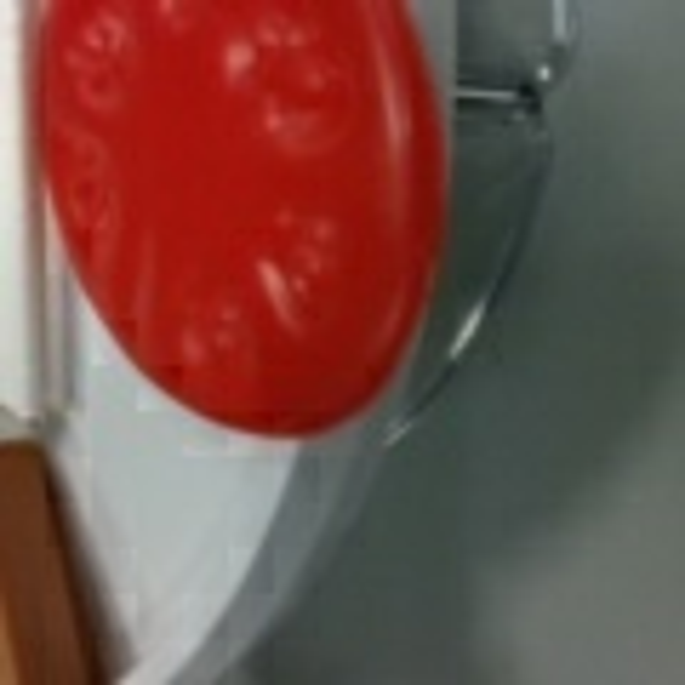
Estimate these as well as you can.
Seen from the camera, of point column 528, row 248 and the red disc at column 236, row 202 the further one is point column 528, row 248.
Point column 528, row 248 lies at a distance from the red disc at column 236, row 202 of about 106 mm.
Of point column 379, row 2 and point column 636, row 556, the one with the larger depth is point column 636, row 556.
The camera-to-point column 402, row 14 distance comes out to 79 mm.
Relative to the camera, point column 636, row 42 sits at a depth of 167 mm.
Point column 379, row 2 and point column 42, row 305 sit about 75 mm from each other.
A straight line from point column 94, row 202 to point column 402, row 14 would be 54 mm long.
